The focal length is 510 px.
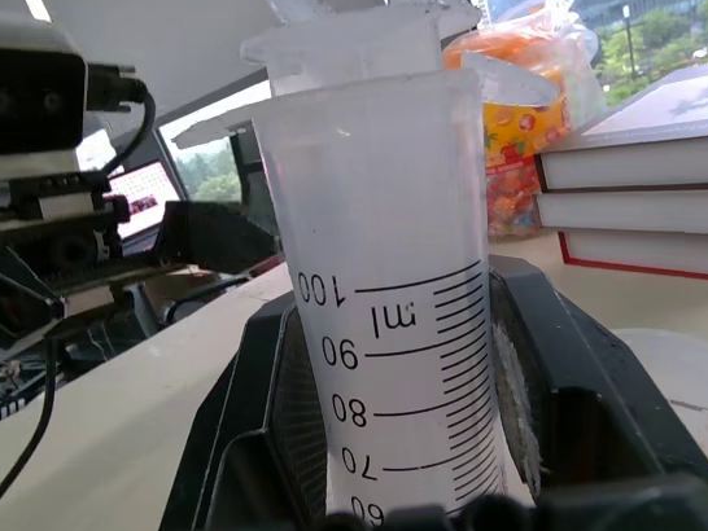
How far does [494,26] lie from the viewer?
459 mm

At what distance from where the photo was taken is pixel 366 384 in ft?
0.254

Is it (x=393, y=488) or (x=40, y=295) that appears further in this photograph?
(x=40, y=295)

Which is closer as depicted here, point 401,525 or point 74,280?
point 401,525

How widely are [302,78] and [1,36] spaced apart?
0.508 feet

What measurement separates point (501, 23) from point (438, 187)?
45.1 centimetres

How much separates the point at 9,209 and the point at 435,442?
172 mm

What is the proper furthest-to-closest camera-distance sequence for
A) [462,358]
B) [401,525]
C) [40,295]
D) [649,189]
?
[649,189] → [40,295] → [462,358] → [401,525]

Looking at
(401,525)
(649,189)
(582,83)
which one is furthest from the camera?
(582,83)

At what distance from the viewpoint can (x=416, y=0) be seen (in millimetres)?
71

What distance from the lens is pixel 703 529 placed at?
5.2 centimetres

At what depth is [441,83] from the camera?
0.070 m

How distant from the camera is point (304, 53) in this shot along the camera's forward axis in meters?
0.073

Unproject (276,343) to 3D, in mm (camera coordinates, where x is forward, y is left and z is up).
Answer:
(77, 12, -12)

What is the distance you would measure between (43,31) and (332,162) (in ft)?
0.566

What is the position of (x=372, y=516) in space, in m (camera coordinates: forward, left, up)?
(0.087, -0.003, -0.043)

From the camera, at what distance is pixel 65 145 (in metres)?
0.184

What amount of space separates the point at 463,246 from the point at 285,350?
0.099ft

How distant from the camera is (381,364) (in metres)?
0.076

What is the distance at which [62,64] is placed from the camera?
0.182 meters

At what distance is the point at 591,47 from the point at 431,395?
444 mm

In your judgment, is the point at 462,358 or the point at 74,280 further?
the point at 74,280

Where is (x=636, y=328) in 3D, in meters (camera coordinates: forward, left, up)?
(0.319, -0.174, -0.039)
